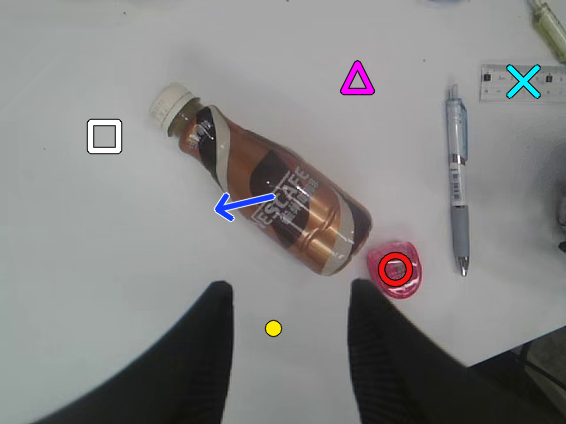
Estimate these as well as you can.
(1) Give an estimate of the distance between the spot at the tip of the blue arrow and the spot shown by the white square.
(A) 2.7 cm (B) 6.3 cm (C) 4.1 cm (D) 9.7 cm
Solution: D
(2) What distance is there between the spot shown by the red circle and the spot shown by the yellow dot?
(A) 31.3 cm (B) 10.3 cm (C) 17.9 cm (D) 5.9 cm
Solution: B
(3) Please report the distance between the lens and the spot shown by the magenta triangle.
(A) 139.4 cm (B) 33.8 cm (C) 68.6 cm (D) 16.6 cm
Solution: B
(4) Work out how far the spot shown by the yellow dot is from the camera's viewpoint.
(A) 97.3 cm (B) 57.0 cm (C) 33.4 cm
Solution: C
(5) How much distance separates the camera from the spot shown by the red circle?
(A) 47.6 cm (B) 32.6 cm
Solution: B
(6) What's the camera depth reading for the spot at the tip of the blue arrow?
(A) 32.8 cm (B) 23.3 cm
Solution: A
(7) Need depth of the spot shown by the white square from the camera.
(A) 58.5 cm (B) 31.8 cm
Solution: B
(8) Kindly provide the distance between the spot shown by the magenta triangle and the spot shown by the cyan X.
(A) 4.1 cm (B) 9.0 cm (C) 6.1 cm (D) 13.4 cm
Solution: D
